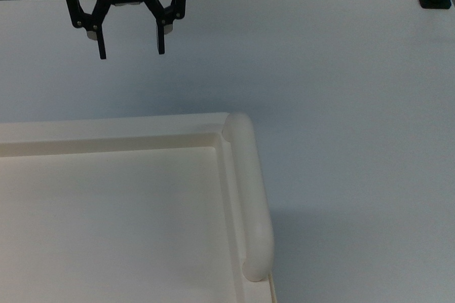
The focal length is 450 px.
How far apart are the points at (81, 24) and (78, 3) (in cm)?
2.5
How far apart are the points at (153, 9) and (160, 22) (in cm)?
2.0
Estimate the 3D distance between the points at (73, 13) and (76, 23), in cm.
1.1
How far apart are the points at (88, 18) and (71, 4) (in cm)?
2.7
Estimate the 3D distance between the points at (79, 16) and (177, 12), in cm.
11.7
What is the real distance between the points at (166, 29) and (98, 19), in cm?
8.5
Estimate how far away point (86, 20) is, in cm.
54.3
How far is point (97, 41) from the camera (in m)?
0.56
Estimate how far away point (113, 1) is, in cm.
52.8
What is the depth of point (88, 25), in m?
0.54
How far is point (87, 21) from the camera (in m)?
0.54
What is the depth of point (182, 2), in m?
0.54
